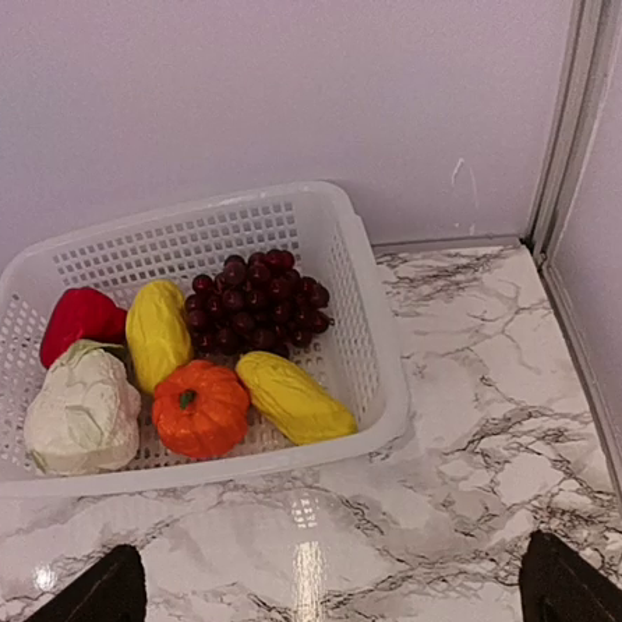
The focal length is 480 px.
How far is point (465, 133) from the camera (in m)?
0.428
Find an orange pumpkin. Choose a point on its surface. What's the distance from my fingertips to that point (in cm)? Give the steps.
Where the fingertips would meet: at (329, 574), depth ≈ 9.4 cm
Orange pumpkin: at (201, 403), depth ≈ 35.2 cm
Ahead = object depth - fingertip depth = 35.2 - 9.4 = 25.8 cm
Right of the fingertips ≈ -9.4 cm
Down from the fingertips ≈ 0.3 cm
Straight-line distance = sqrt(ahead^2 + right^2 + down^2) = sqrt(25.8^2 + (-9.4)^2 + 0.3^2) = 27.5 cm
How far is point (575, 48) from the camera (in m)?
0.341
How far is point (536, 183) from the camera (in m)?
0.473
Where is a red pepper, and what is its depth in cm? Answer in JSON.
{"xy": [87, 314], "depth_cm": 40.5}
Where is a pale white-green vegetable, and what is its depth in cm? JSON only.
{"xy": [80, 426], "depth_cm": 32.4}
